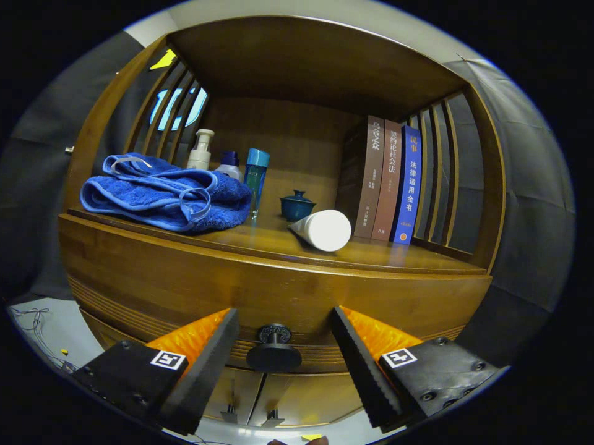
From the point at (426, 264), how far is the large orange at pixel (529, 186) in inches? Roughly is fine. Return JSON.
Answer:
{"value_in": null}
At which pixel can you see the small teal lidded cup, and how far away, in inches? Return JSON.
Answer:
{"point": [297, 206], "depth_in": 15}
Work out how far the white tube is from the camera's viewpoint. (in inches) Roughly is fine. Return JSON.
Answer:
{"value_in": 6}
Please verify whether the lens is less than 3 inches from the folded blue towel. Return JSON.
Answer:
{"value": false}
